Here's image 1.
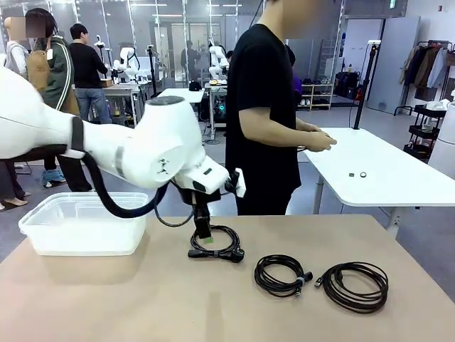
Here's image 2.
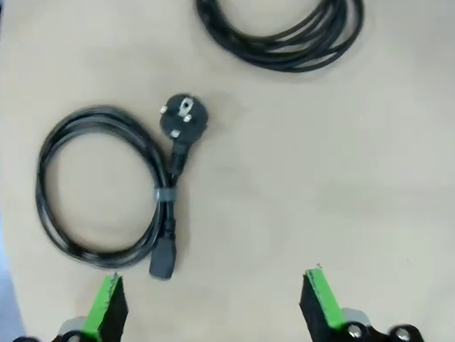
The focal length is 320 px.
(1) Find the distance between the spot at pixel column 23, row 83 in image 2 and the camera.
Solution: Looks like 11 inches.
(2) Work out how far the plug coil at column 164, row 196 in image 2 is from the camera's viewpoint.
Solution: That's 10 inches.
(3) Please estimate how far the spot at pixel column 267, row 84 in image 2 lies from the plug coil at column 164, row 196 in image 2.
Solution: My estimate is 5 inches.
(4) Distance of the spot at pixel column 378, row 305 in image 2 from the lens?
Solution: Somewhere near 10 inches.
